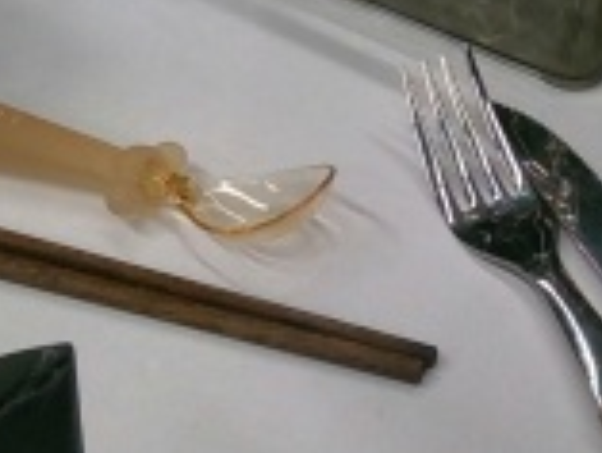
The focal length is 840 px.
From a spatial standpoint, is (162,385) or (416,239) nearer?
(162,385)

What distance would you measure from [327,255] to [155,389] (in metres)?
0.05

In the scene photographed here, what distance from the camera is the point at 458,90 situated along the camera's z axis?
0.24 m

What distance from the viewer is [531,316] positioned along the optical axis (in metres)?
0.17

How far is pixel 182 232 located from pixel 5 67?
110 millimetres

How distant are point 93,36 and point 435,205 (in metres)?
0.14

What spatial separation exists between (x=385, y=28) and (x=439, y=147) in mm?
65

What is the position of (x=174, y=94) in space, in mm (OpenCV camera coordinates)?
(-36, -38, 257)

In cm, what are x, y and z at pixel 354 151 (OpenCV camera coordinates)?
(1.5, -1.9, 22.3)

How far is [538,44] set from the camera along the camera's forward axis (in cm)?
23.0

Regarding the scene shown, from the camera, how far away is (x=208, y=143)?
23.6cm

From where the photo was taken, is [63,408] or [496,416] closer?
[63,408]

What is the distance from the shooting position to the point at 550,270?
17.7 centimetres

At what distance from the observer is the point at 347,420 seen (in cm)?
16.0

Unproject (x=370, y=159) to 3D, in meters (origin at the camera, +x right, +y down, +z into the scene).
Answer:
(0.019, -0.017, 0.219)

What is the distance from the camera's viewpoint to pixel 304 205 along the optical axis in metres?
0.20

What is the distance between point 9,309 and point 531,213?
4.81 inches

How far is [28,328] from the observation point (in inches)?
7.57

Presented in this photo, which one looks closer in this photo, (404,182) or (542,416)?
(542,416)

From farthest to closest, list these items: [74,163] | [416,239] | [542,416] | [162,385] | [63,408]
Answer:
[74,163] → [416,239] → [162,385] → [542,416] → [63,408]

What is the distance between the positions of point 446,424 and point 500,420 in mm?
10

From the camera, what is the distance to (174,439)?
0.16 metres

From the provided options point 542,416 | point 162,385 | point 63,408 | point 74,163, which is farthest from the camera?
point 74,163
